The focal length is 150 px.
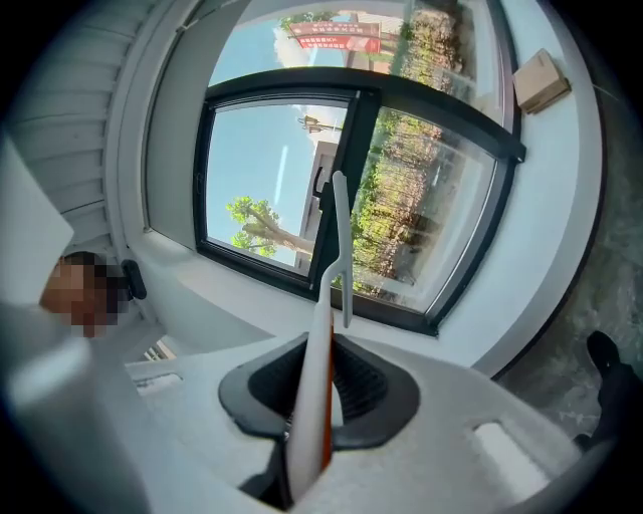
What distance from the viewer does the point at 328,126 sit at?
46.6 centimetres

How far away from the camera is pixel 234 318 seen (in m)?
0.50

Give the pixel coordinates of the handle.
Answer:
[319,350]

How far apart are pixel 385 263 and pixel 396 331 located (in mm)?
316

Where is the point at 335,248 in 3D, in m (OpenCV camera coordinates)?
(0.051, -0.041, 0.598)

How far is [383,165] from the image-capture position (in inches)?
19.78

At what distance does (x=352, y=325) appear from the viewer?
60.2cm

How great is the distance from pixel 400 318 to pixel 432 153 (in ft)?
2.36

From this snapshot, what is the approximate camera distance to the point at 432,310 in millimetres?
642

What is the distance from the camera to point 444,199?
0.49 metres

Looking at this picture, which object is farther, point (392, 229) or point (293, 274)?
point (293, 274)

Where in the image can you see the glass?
(270, 180)

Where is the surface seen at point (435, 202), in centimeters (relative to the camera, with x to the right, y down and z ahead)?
(45.3, -22.7, 50.8)

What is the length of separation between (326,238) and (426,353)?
0.65m

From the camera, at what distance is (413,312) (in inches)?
27.59

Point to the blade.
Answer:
(342, 240)

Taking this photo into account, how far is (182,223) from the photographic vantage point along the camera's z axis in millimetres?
690

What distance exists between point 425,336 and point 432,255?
0.39 meters

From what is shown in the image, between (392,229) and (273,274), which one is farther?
(273,274)

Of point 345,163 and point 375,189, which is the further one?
point 375,189
